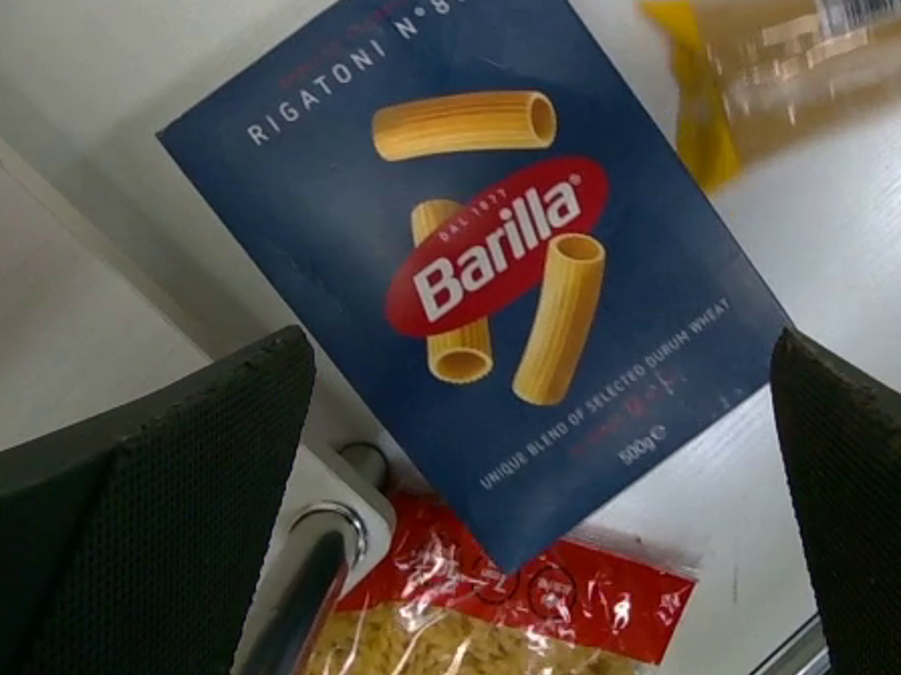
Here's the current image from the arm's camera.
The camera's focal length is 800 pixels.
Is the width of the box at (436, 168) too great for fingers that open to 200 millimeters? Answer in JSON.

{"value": false}

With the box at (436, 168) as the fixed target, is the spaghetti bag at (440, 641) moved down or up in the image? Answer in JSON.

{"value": "up"}

